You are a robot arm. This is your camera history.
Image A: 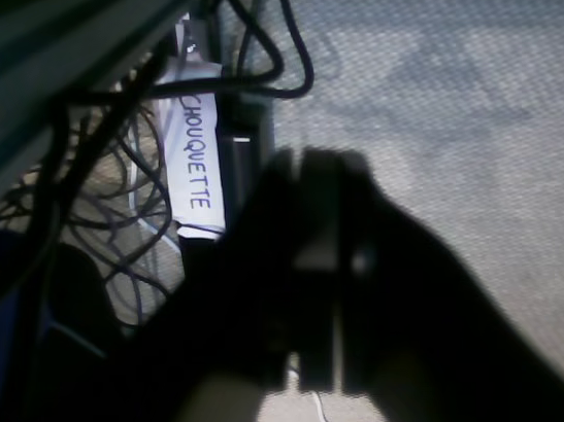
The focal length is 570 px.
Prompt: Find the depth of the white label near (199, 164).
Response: From the lens, the white label near (199, 164) is about 62 cm away.

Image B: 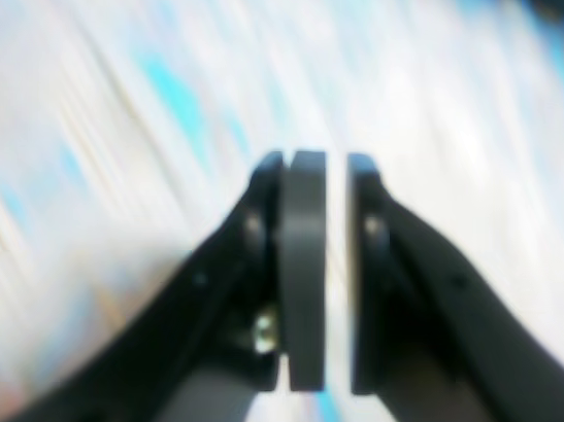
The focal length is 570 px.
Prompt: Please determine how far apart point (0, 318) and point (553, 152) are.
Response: The distance from point (0, 318) to point (553, 152) is 20 cm.

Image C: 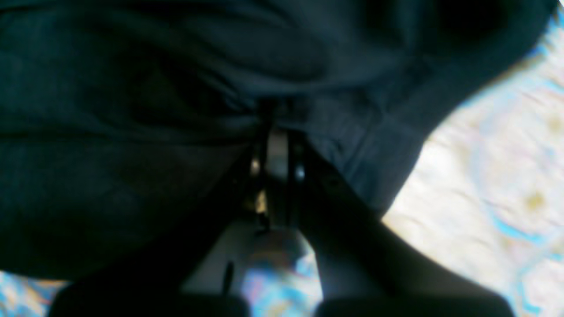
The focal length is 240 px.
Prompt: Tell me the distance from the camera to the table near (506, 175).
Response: The photo places the table near (506, 175) at a depth of 12 cm.

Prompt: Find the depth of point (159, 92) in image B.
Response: The z-distance from the camera to point (159, 92) in image B is 21 cm.

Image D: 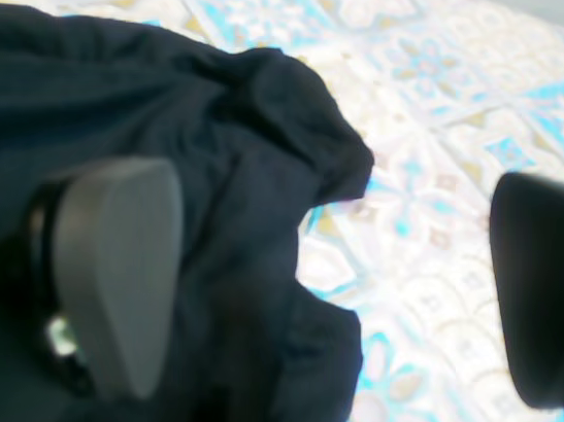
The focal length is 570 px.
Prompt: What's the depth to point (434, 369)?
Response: The camera is separated from point (434, 369) by 25 cm.

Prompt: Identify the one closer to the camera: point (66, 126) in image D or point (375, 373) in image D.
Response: Point (66, 126) in image D and point (375, 373) in image D differ in depth, and the closer of them is point (375, 373) in image D.

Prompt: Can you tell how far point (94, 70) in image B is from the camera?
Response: Seen from the camera, point (94, 70) in image B lies at a depth of 21 cm.

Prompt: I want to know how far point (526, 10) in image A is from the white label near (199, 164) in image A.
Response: From point (526, 10) in image A to the white label near (199, 164) in image A it is 38 cm.

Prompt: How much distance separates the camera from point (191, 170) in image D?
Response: The distance between the camera and point (191, 170) in image D comes out to 28 cm.

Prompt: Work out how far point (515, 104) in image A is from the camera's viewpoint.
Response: The range from the camera to point (515, 104) in image A is 62 cm.

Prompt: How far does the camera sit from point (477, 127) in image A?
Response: The photo places point (477, 127) in image A at a depth of 63 cm.

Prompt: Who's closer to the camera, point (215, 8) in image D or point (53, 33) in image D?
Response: Looking at point (215, 8) in image D and point (53, 33) in image D, what sits nearer the lens is point (53, 33) in image D.

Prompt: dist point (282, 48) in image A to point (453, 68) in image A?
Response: The direct distance between point (282, 48) in image A and point (453, 68) in image A works out to 19 cm.

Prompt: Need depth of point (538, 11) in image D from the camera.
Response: Along the camera's viewing axis, point (538, 11) in image D is 46 cm out.

